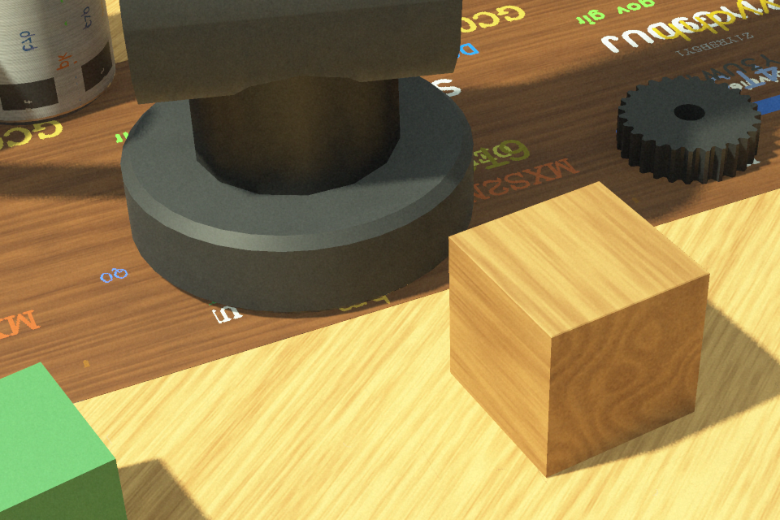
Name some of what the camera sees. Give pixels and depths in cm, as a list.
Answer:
- cube [575, 325]: 47.7 cm

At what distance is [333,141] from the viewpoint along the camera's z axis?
1.859ft

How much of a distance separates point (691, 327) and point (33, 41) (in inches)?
12.05

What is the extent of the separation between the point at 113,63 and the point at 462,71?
15.4 centimetres

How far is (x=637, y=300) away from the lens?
486 mm

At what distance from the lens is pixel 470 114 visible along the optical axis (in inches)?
26.76

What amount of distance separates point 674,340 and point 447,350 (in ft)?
0.293

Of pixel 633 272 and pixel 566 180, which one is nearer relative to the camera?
pixel 633 272

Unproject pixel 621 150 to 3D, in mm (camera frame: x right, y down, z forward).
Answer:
(94, -44, 649)

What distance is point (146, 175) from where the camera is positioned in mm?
589

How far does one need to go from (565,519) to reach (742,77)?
0.903 feet

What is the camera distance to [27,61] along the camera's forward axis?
662mm

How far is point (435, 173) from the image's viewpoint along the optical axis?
1.917 feet

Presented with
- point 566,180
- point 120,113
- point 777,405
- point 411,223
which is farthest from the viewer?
point 120,113

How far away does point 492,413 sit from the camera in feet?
1.736

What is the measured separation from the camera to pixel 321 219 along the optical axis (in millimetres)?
564

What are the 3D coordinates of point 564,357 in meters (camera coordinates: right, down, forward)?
(0.052, 0.029, 0.481)

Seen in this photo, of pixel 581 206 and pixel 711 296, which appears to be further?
pixel 711 296
